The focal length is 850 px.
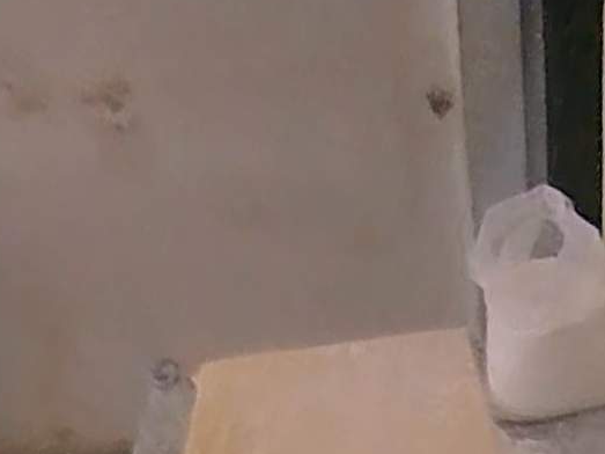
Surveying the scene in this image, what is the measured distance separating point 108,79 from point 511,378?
3.130 ft

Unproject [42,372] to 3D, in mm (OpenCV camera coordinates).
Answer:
(-554, 309, 1856)

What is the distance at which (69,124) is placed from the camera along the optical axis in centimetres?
146.7

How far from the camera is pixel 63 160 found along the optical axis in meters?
1.525

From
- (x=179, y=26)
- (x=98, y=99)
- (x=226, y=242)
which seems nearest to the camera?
(x=179, y=26)

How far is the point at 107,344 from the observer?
71.33 inches

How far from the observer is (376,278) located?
61.30 inches

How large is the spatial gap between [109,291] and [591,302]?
1.310 meters

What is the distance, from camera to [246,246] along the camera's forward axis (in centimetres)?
160.8

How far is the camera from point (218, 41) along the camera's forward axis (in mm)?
1228

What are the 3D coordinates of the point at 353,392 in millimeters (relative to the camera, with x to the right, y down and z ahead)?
(40, 129, 670)

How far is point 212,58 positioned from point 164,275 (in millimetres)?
580

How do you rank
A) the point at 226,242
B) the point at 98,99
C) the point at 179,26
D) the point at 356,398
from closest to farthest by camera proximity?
the point at 356,398 < the point at 179,26 < the point at 98,99 < the point at 226,242

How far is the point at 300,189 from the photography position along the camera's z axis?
146.0 cm

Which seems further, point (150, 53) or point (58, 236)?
point (58, 236)

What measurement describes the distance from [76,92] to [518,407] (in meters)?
1.011

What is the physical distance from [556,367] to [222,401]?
261 millimetres

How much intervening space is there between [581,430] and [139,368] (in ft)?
4.358

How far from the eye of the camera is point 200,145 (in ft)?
4.713

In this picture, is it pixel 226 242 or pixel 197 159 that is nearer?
pixel 197 159

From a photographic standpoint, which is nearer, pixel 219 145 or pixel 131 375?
pixel 219 145

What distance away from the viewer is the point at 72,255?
1.702 meters

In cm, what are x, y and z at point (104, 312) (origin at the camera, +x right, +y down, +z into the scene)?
(-40.5, 17.4, 177.4)
